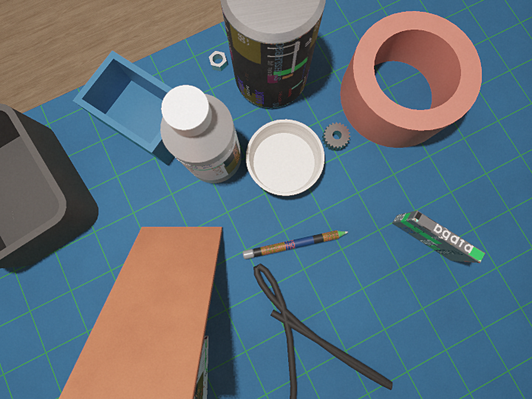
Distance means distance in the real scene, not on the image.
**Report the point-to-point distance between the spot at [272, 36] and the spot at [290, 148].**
11.6 centimeters

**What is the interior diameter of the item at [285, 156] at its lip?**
6.7 centimeters

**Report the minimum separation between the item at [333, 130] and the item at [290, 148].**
1.0 centimeters

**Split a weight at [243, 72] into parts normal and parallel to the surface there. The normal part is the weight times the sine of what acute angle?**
0 degrees

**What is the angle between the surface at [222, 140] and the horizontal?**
57 degrees

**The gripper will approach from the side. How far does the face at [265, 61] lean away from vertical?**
0 degrees

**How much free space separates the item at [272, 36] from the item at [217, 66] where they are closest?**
1.0 centimeters

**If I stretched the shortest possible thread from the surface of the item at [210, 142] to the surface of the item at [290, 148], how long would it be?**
0.6 centimeters

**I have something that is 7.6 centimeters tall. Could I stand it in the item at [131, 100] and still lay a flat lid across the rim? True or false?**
false

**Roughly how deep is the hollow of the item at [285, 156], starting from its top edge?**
1.9 centimeters

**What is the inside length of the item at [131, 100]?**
7.5 centimeters

